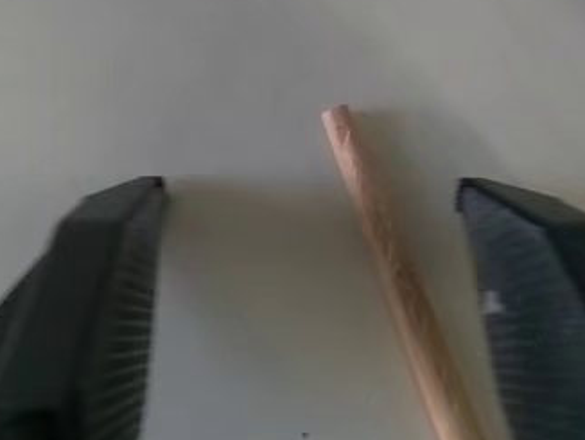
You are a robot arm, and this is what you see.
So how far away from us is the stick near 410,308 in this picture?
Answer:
roughly 10.5 centimetres
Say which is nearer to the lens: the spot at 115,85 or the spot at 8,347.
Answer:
the spot at 8,347
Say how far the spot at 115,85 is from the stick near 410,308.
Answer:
roughly 5.6 centimetres
